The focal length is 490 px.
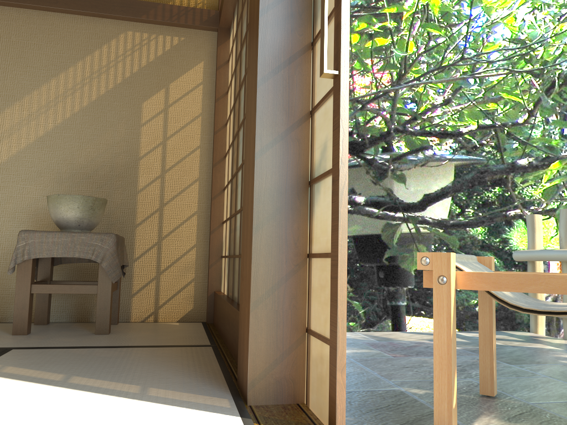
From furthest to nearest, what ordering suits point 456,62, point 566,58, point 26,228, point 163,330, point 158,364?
1. point 456,62
2. point 566,58
3. point 26,228
4. point 163,330
5. point 158,364

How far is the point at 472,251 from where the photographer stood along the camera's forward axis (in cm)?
716

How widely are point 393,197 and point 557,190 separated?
7.58ft

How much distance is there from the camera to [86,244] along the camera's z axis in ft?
9.39

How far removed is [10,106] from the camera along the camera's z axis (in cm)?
346

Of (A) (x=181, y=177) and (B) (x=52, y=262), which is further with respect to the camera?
(A) (x=181, y=177)

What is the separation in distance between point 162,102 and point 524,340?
331 cm

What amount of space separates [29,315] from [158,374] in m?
1.31

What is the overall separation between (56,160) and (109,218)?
1.82 ft

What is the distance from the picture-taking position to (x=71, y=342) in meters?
2.56

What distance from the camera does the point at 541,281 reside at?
1.51 meters

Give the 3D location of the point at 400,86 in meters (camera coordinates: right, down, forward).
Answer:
(1.90, -2.07, 8.02)

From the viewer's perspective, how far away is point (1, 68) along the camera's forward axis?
11.4 ft

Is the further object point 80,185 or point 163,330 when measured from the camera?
point 80,185

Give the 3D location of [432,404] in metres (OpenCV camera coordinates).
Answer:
(0.60, 0.77, 1.97)

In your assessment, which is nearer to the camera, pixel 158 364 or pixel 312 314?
pixel 312 314

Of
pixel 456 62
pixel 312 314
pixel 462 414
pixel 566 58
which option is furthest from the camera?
pixel 456 62

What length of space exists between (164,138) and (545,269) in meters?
5.39

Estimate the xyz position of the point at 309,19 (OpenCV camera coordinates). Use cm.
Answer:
(9, -68, 173)

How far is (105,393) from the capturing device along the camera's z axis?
163 cm

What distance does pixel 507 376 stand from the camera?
2.52m

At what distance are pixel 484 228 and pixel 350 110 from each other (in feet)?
9.66

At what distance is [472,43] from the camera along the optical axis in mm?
7440
